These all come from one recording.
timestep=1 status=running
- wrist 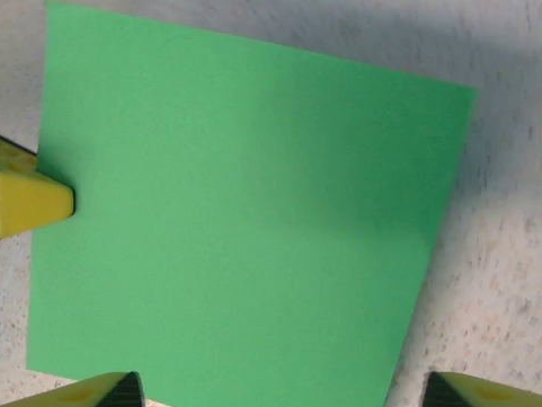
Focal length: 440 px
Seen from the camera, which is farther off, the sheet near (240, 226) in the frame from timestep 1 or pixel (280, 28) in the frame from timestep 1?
Checking the sheet near (240, 226) in the frame from timestep 1 against pixel (280, 28) in the frame from timestep 1, the farther from the camera turns out to be pixel (280, 28) in the frame from timestep 1.
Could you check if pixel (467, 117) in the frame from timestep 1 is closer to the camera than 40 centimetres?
Yep.
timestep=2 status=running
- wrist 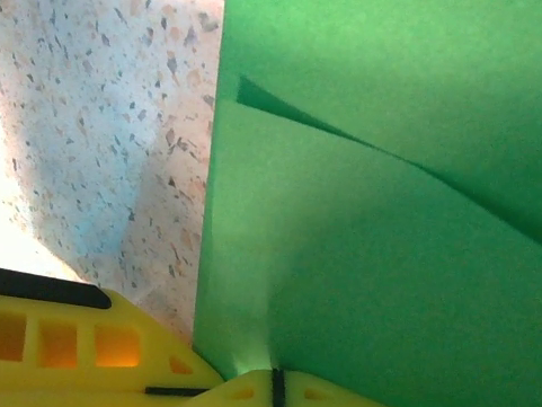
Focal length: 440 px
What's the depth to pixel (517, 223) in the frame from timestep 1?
Judging by eye, pixel (517, 223) in the frame from timestep 1 is 21.6 centimetres from the camera.
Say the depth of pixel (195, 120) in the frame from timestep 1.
In camera coordinates, pixel (195, 120) in the frame from timestep 1 has a depth of 20.9 centimetres.
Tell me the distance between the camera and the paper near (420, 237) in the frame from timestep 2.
Looking through the camera, the paper near (420, 237) in the frame from timestep 2 is about 6.1 centimetres away.
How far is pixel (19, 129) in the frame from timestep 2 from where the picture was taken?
The depth of pixel (19, 129) in the frame from timestep 2 is 13.1 centimetres.
